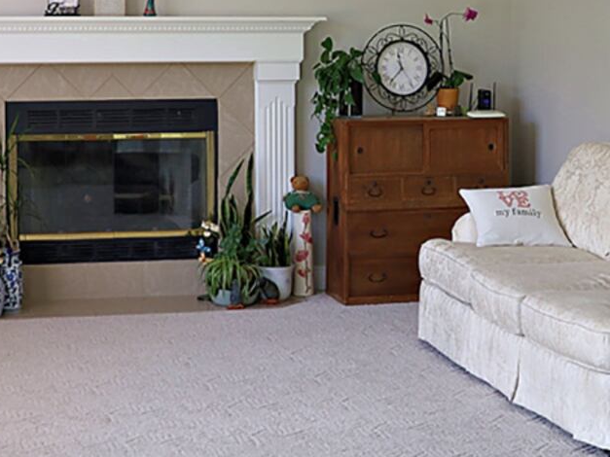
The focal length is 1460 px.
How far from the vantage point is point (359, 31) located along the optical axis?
26.9ft

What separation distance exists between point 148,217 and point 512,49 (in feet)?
7.61

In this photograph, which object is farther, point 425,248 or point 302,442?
point 425,248

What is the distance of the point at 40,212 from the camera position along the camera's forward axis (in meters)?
8.02

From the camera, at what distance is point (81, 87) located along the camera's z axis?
7.92 m

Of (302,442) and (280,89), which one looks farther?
(280,89)

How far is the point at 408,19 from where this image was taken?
825cm

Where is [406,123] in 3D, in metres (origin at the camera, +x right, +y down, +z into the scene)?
(0.54, -0.56, 7.79)

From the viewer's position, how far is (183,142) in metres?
8.13

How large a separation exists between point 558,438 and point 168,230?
10.9 ft

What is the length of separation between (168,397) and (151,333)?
3.95 ft

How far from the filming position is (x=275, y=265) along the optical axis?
7963 mm

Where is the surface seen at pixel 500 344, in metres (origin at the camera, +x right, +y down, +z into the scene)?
(0.79, 0.47, 5.93)

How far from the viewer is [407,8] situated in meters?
8.24

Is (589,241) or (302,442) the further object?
(589,241)

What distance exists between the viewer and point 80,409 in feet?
19.1

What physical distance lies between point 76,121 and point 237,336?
1679 millimetres

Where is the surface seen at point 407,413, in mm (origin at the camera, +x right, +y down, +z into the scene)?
(400, 720, 5741)

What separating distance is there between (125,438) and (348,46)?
11.2 ft

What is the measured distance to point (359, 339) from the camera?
7026 millimetres

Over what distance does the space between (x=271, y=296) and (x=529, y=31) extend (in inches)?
82.4

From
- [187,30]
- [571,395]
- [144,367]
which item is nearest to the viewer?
[571,395]

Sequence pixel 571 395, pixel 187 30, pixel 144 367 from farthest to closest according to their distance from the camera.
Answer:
pixel 187 30, pixel 144 367, pixel 571 395
